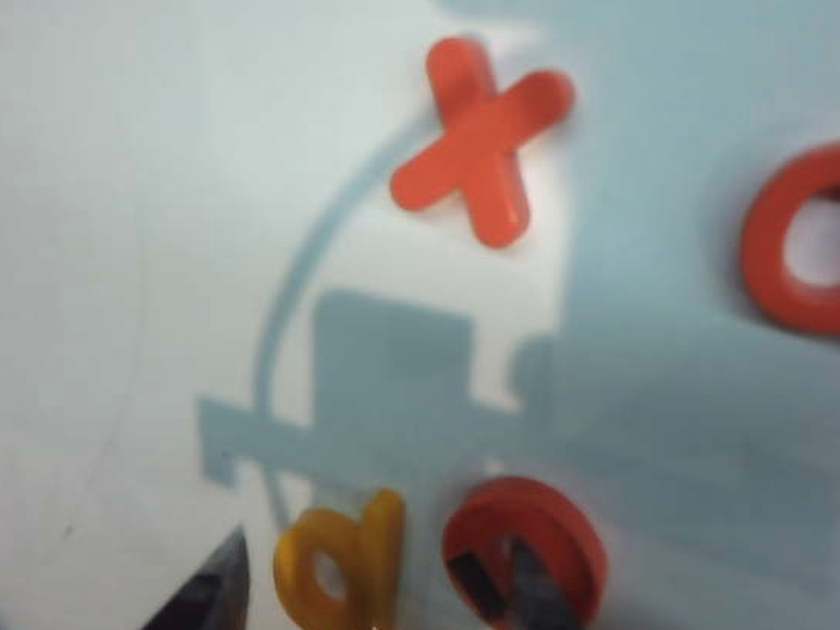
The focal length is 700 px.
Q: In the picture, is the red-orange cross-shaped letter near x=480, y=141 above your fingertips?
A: yes
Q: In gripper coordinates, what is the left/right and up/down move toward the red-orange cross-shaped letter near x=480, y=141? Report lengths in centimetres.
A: right 1.4 centimetres; up 5.0 centimetres
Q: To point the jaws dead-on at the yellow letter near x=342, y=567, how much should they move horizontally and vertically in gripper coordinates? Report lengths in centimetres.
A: left 0.8 centimetres; down 2.5 centimetres
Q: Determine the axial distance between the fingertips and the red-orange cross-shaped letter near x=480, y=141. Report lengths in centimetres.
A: 2.5 centimetres
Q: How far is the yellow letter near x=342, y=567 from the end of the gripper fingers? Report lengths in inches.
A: 1.2 inches
